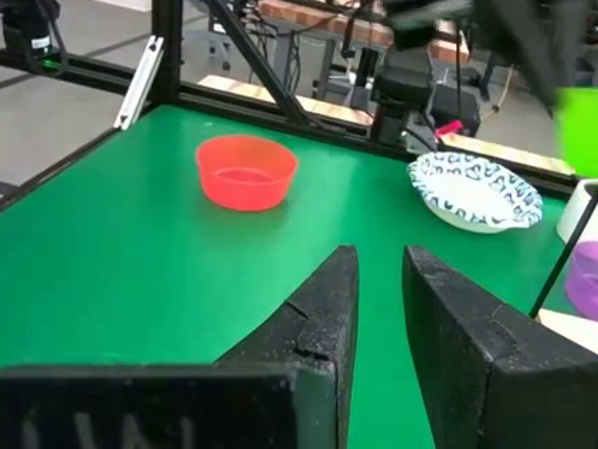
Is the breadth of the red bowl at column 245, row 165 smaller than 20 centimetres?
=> yes
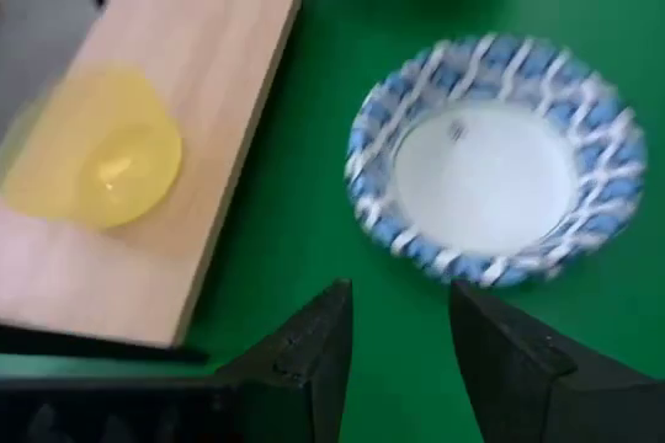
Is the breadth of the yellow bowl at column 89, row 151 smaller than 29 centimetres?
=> yes
